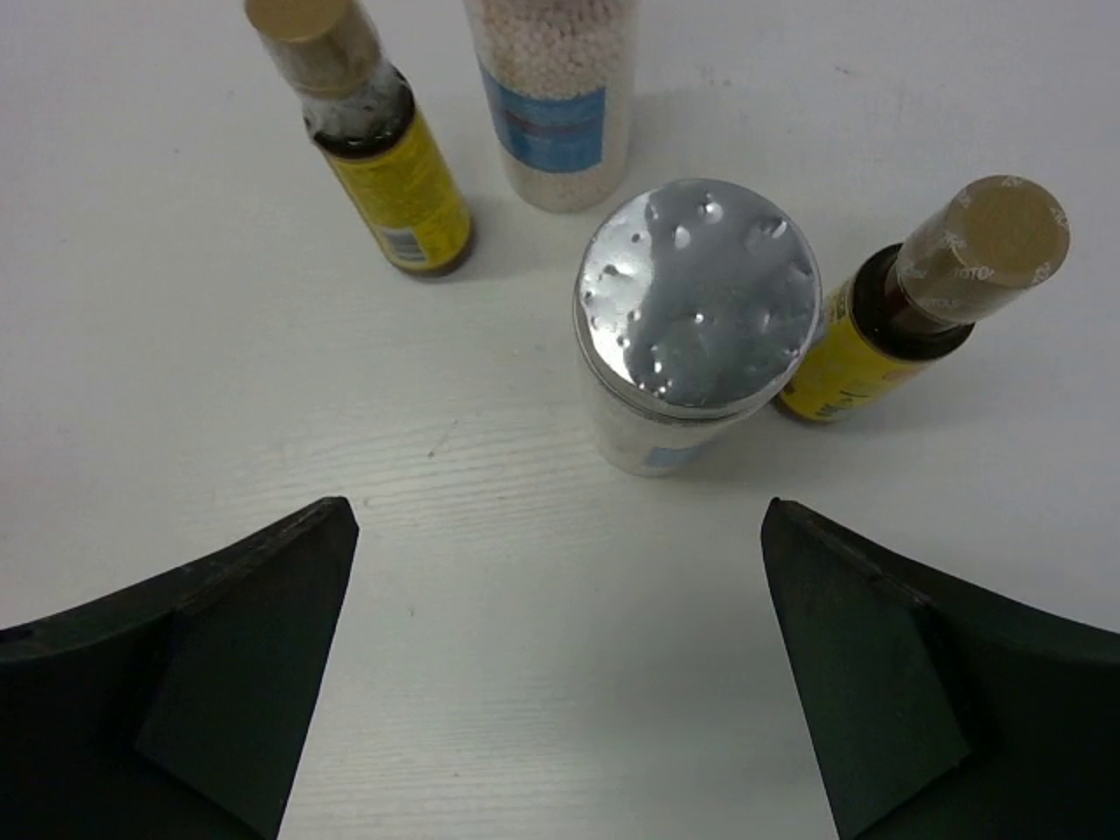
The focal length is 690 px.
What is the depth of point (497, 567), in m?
0.295
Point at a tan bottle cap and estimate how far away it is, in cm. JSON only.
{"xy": [998, 240], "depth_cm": 15.3}
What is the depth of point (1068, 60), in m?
0.319
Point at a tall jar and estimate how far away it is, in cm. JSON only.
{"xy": [553, 56], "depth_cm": 21.6}
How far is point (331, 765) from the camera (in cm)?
28.5
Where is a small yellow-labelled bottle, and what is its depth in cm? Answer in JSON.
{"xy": [916, 301], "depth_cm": 17.6}
